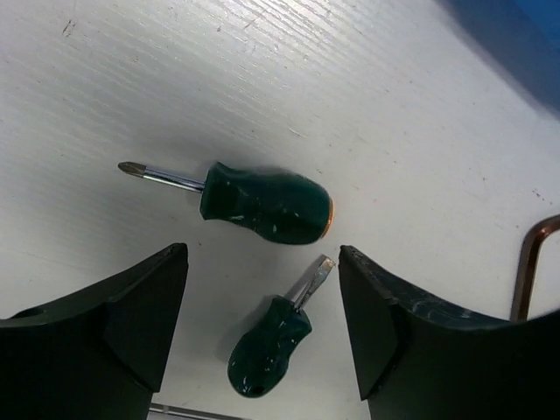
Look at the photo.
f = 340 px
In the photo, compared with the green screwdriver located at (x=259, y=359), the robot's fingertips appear higher.
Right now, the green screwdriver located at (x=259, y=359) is 8.1 cm from the gripper tips.
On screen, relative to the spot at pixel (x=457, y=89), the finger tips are lower.
